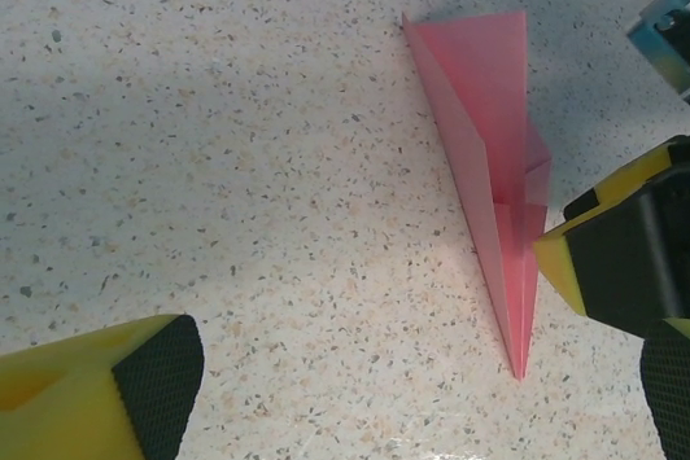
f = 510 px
<question>What's the sideways correction so the jaws line up with the paper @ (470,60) in cm? A rough figure will do. Count left as positive.</question>
<answer>-3</answer>
